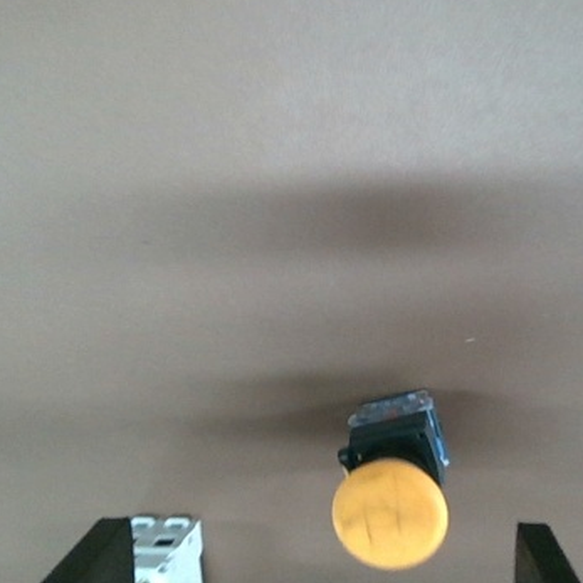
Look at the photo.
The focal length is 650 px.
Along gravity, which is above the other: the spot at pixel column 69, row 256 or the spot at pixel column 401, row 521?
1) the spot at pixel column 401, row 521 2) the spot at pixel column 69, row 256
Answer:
1
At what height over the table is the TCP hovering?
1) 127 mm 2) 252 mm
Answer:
1
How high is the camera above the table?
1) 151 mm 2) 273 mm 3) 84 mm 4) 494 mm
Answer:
2
